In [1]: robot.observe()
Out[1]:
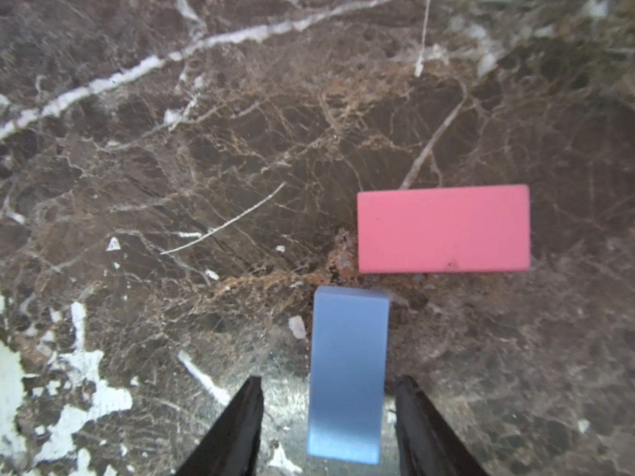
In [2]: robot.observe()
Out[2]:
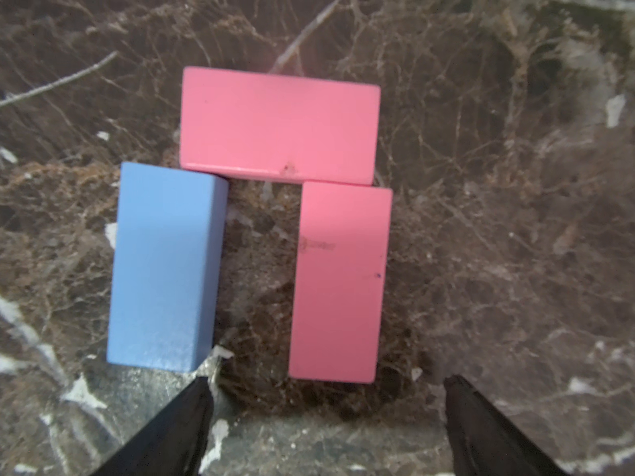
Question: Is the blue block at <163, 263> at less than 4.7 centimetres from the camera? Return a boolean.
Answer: false

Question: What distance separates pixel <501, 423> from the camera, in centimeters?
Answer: 6.9 centimetres

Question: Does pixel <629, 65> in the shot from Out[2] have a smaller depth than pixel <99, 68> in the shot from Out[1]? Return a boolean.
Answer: true

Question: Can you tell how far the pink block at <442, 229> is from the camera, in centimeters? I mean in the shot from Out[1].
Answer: 9.7 centimetres

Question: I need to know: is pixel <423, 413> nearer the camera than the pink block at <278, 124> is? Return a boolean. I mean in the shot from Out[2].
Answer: false

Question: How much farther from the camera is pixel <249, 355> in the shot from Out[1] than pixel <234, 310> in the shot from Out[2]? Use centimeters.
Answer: 2.2 centimetres

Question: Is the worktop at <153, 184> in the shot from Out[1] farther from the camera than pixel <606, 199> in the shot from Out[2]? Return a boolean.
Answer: true

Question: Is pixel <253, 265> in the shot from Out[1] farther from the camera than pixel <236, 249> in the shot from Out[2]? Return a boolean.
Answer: true

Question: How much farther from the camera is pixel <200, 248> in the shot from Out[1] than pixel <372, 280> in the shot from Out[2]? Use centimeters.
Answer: 4.0 centimetres

